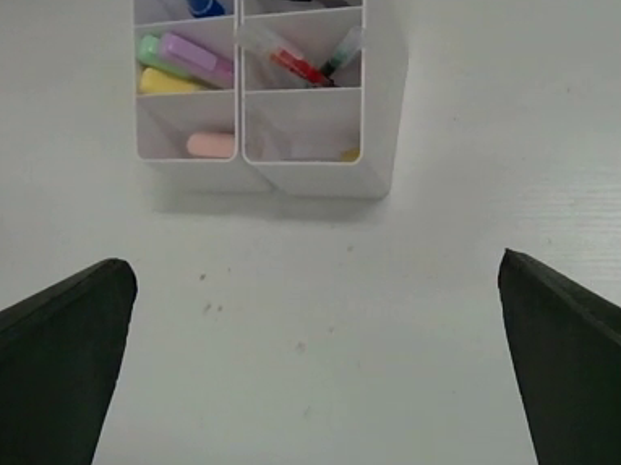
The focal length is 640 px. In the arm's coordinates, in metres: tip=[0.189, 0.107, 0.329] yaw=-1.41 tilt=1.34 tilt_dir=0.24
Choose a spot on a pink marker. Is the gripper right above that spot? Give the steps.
Pink marker: at (198, 62)
Going straight down, the gripper lands at: (495, 413)
Gap right in the picture ~ -0.185 m
Gap up in the picture ~ 0.259 m
Picture right, in the arm's axes = (cos(yaw), sin(yaw)) = (cos(-1.41), sin(-1.41)) = (0.160, -0.987)
Picture up, in the arm's axes = (-sin(yaw), cos(yaw)) = (0.987, 0.160)
Move = gap right * picture right + gap up * picture up = -0.185 * (0.160, -0.987) + 0.259 * (0.987, 0.160) = (0.226, 0.224) m
Goal = tip + move = (0.189, 0.107) + (0.226, 0.224) = (0.415, 0.331) m
Distance to move = sqrt(0.226**2 + 0.224**2) = 0.318 m
Lined up (within 0.02 m)? 0.318 >= 0.02, so no
